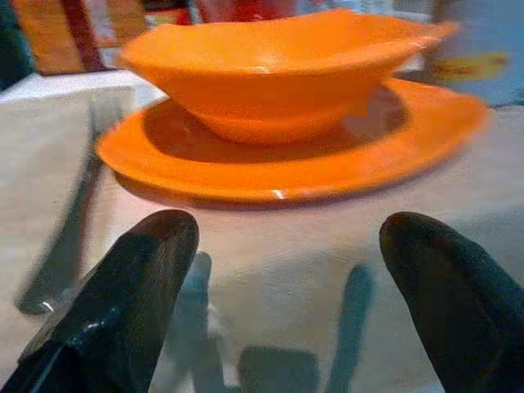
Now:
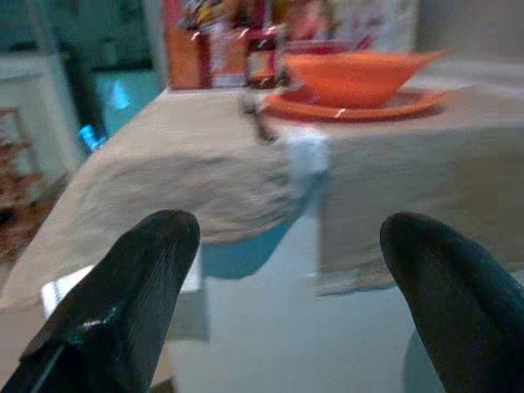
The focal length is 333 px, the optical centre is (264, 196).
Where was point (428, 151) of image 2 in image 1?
hidden
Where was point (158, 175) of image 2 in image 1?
out of view
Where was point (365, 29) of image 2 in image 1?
out of view
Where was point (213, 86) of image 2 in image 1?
[104, 66]
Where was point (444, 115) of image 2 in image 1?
[462, 155]
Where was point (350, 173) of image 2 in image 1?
[262, 332]
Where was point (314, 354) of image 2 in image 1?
out of view
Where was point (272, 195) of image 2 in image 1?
out of view
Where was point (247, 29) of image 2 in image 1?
out of view
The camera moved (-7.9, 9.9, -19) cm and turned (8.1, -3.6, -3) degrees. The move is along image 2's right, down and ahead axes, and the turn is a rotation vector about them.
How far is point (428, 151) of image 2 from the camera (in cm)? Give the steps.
In image 1: hidden, so can't triangulate
Depth ≈ 32.2 cm
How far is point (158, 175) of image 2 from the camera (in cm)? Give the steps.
In image 1: out of view, so can't triangulate
Depth ≈ 28.1 cm
